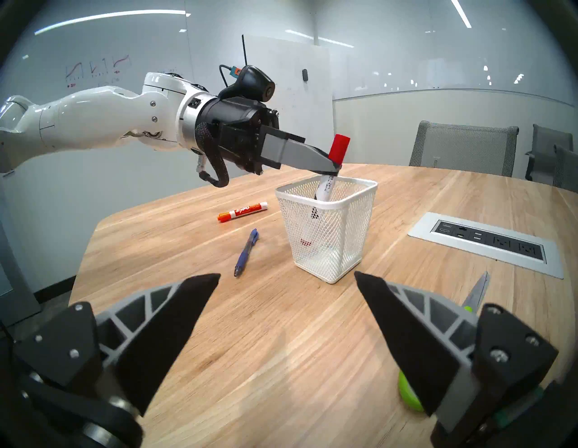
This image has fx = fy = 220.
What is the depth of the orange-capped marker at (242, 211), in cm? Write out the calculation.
Actual span ≈ 11.9 cm
Edges: (218, 219), (267, 205)
Span in pixels = √((267 − 218)² + (219 − 205)²) = 51 px
Distance from the camera = focal length × actual span ÷ span in pixels = 220 × 11.9 ÷ 51 = 51.3 cm
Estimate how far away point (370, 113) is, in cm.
249.5
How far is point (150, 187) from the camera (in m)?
1.788
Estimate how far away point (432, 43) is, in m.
1.738
